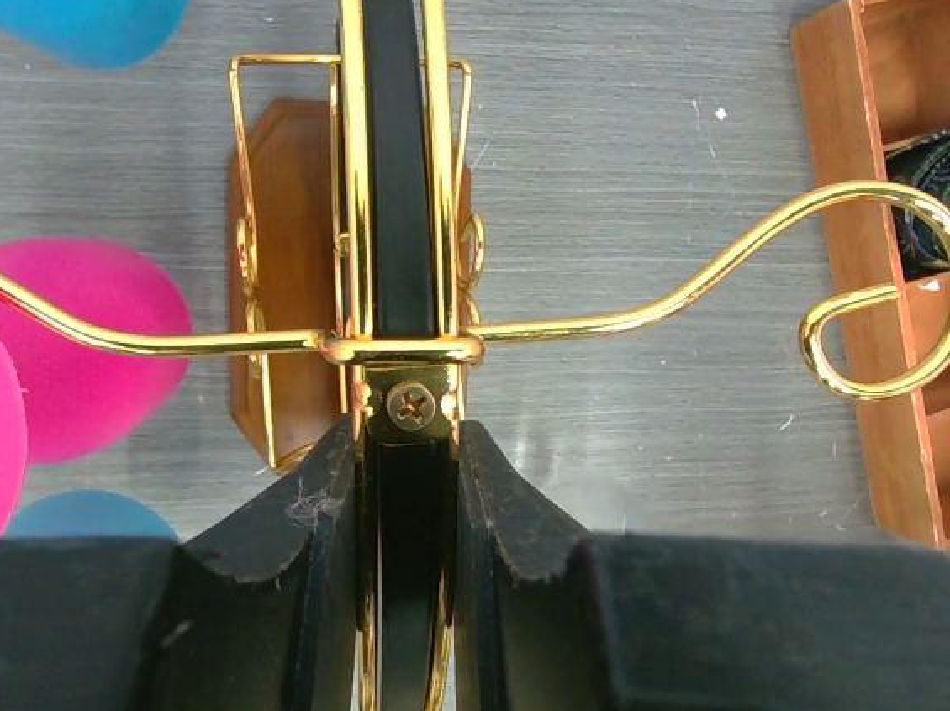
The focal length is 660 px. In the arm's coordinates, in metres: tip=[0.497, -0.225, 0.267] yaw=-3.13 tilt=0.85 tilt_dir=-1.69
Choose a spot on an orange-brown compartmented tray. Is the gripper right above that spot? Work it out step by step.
Orange-brown compartmented tray: at (858, 93)
Where the gripper would land: (402, 431)
Offset right in the image ~ 0.297 m
Offset up in the image ~ 0.166 m
Image right, in the arm's axes = (cos(yaw), sin(yaw)) = (cos(-3.13), sin(-3.13)) = (-1.000, -0.012)
Image up, in the arm's axes = (-sin(yaw), cos(yaw)) = (0.012, -1.000)
Move = offset right * image right + offset up * image up = 0.297 * (-1.000, -0.012) + 0.166 * (0.012, -1.000) = (-0.295, -0.170) m
Goal = tip + move = (0.497, -0.225) + (-0.295, -0.170) = (0.202, -0.395) m
Distance to move = sqrt((-0.295)**2 + (-0.170)**2) = 0.340 m
Lined up (within 0.02 m)? 0.340 >= 0.02, so no
